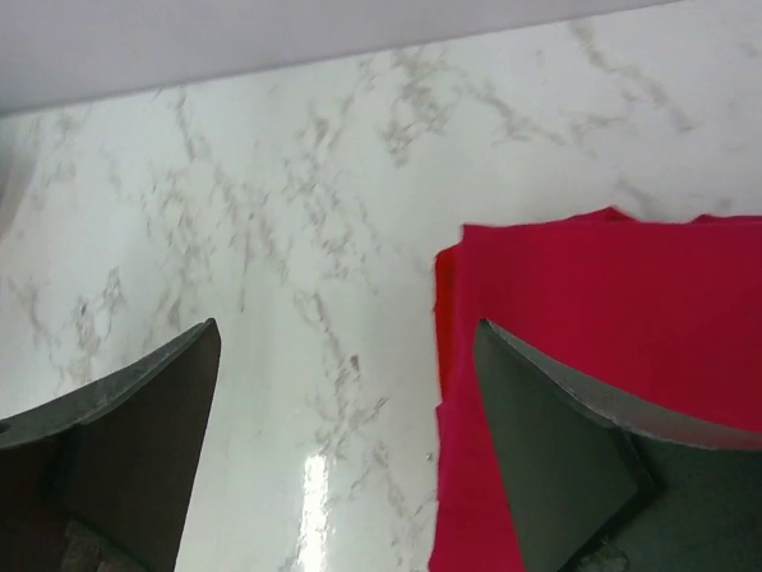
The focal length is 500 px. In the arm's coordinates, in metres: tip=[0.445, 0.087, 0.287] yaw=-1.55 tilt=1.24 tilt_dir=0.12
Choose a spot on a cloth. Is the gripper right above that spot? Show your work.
Cloth: pixel (650, 307)
Going straight down, the gripper lands at: (438, 408)
Offset right in the picture ≈ 0.131 m
Offset up in the picture ≈ 0.043 m
Picture right, in the arm's axes = (cos(yaw), sin(yaw)) = (cos(-1.55), sin(-1.55)) = (0.021, -1.000)
Picture up, in the arm's axes = (-sin(yaw), cos(yaw)) = (1.000, 0.021)
Move = offset right × picture right + offset up × picture up = 0.131 × (0.021, -1.000) + 0.043 × (1.000, 0.021) = (0.046, -0.130) m
Target = tip + move = (0.445, 0.087) + (0.046, -0.130) = (0.491, -0.043) m
Length of the move = √(0.046² + (-0.130)²) = 0.138 m
Lined up (within 0.02 m)? 0.138 ≥ 0.02, so no
